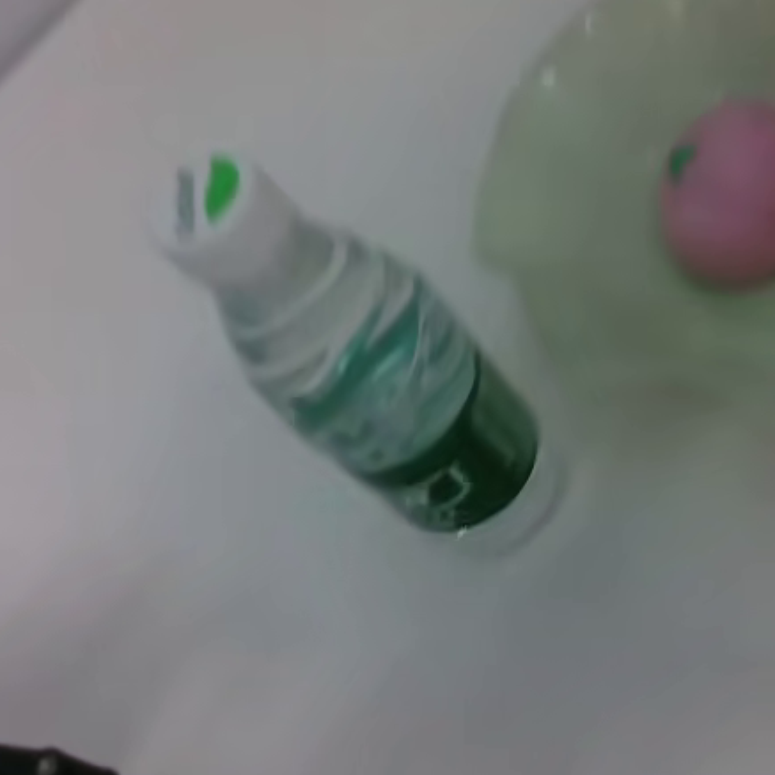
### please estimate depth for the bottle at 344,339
About 28.7 cm from the camera.

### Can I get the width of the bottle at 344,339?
I'd say 5.6 cm.

